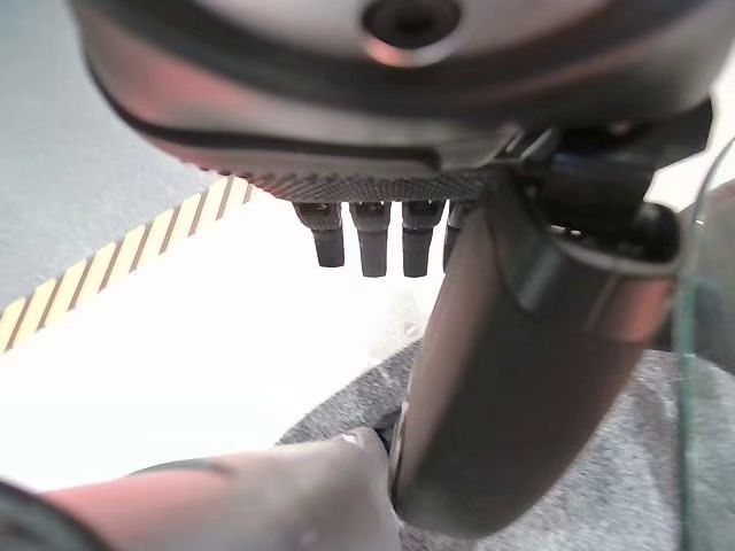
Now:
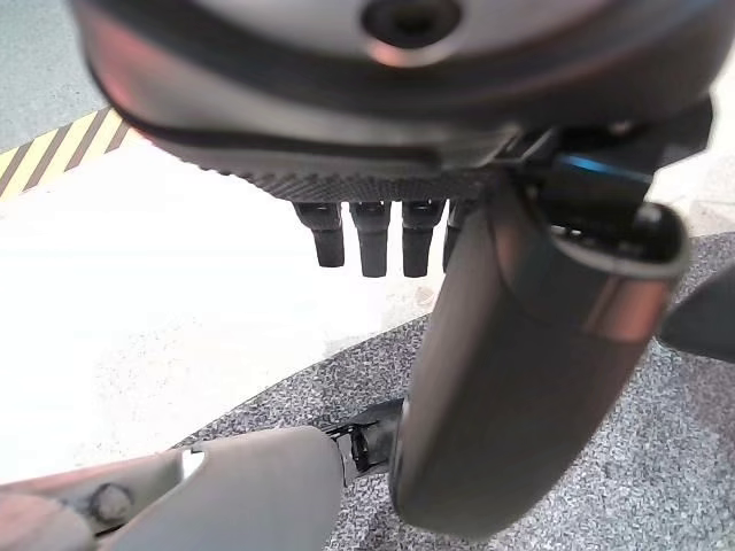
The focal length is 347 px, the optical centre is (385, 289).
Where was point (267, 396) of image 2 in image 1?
[309, 424]
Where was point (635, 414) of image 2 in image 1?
hidden
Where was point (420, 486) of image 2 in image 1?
on the gripper
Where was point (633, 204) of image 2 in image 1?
on the gripper
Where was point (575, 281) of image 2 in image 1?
on the gripper
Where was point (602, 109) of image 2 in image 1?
on the gripper
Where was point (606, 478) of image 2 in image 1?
hidden
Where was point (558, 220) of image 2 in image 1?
on the gripper
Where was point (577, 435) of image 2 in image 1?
on the gripper
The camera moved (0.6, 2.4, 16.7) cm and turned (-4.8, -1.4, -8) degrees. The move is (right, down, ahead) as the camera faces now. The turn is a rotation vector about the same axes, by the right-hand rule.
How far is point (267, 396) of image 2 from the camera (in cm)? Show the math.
Same point in image 1: (309, 424)
Lens distortion: small
Corrected for the turn = (309, 424) rotated by (4.8, 1.4, 8) degrees = (304, 380)
Shift in x = 304 - 267 = 37 px
Pixels from centre = 304 - 385 = -81 px
Depth = (focal length × move right - pixels from centre × move ahead) / shift = (347 × 0.6 - (-81) × 16.7) / 37 = (208.2 - (-1352.7)) / 37 = 1560.9 / 37 = 42.2 cm
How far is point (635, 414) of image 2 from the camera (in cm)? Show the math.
Same point in image 1: hidden, so can't triangulate
Depth by eye ≈ 40.4 cm
